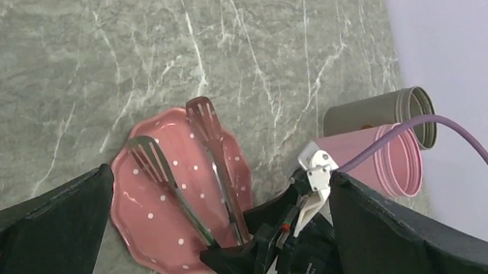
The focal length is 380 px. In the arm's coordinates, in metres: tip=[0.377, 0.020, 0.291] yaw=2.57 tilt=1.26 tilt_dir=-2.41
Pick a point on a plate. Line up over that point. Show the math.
Plate: at (144, 219)
Going straight down, the gripper lands at: (38, 212)
Gap right in the picture ≈ 0.107 m
Gap up in the picture ≈ 0.000 m
Picture right, in the arm's axes = (cos(yaw), sin(yaw)) = (cos(2.57), sin(2.57)) = (-0.841, 0.541)
Picture up, in the arm's axes = (-sin(yaw), cos(yaw)) = (-0.541, -0.841)
Move = gap right × picture right + gap up × picture up = 0.107 × (-0.841, 0.541) + 0.000 × (-0.541, -0.841) = (-0.090, 0.058) m
New position = tip + move = (0.377, 0.020) + (-0.090, 0.058) = (0.287, 0.078) m
Distance to move = √((-0.090)² + 0.058²) = 0.107 m
Already lined up (within 0.02 m)? 0.107 ≥ 0.02, so no
